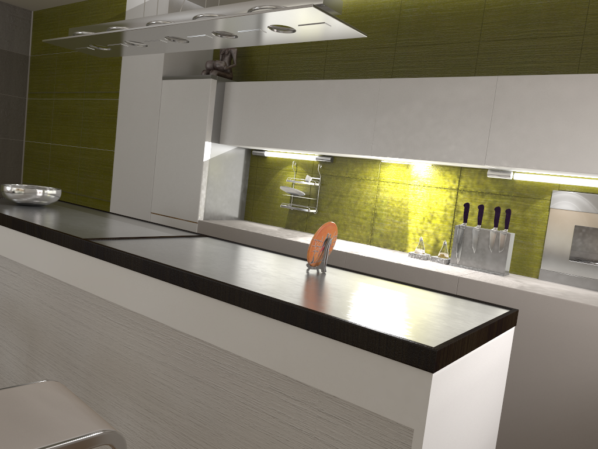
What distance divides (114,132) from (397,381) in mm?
3646

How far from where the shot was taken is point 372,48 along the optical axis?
330 cm

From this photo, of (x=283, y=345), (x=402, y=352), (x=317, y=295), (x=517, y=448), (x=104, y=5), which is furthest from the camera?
(x=104, y=5)

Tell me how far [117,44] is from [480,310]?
6.47ft

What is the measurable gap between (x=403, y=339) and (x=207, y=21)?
132cm

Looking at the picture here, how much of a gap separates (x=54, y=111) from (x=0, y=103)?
606 millimetres

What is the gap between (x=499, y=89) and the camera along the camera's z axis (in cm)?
250

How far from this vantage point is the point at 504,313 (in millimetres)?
1580

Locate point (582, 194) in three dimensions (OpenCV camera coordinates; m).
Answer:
(1.40, -0.15, 2.57)

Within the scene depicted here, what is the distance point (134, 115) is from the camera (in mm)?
4056

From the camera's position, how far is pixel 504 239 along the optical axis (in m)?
2.66

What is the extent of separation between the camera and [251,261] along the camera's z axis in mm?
1991

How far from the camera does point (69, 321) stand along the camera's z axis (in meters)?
2.48

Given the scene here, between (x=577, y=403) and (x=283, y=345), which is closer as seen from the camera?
(x=283, y=345)

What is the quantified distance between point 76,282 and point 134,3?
283cm

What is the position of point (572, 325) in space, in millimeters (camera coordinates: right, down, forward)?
(1159, 427, 2194)

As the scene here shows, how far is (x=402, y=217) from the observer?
3177 millimetres

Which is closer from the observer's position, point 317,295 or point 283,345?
point 283,345

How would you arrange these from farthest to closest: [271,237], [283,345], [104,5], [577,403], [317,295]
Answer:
[104,5] > [271,237] > [577,403] > [317,295] > [283,345]

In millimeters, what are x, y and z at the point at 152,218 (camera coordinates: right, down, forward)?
(-1116, -42, 3935)

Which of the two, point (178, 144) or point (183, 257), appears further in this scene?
point (178, 144)

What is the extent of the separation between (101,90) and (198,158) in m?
1.36

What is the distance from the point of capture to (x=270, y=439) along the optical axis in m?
1.71
